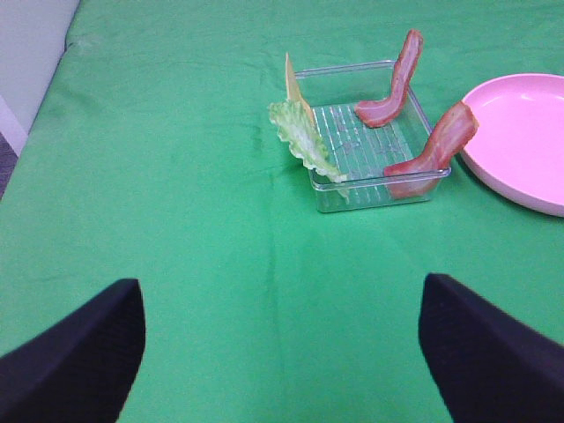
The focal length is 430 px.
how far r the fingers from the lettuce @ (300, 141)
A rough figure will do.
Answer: 0.31 meters
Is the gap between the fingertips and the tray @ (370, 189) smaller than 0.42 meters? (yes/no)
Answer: yes
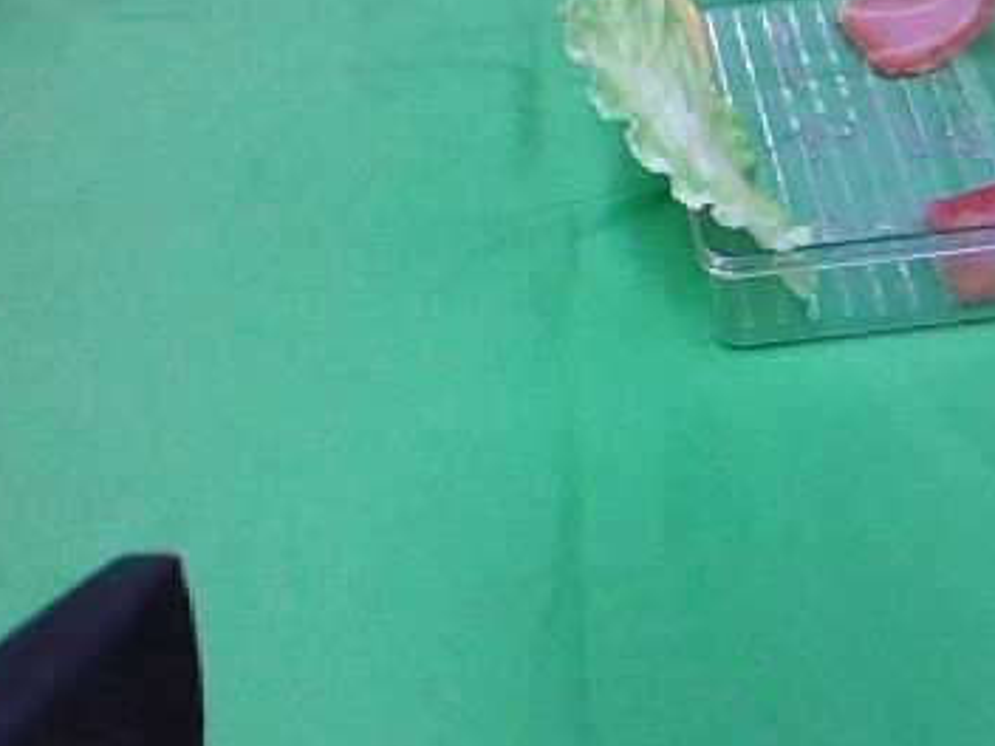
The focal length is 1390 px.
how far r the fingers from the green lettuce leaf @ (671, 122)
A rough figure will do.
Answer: 0.32 meters
